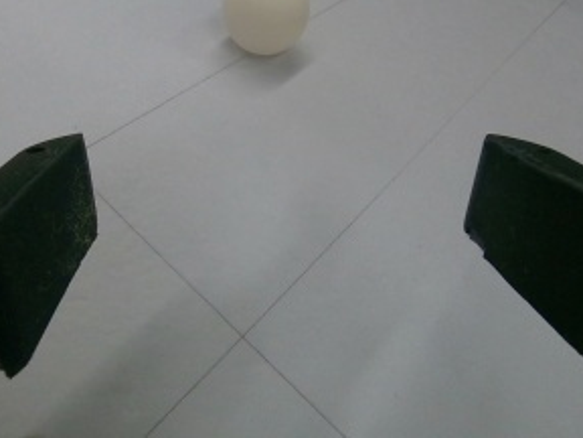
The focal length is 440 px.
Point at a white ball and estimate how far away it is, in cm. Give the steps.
Location: (266, 3)
Opposite edges: (223, 8), (308, 8)
Apparent span = 308 - 223 = 85 px
Actual span ~ 3.7 cm
Depth = focal length * actual span / apparent span = 440 * 3.7 / 85 = 19.2 cm
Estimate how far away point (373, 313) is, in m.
0.143
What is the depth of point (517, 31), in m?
0.259
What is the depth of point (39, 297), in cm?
7.5
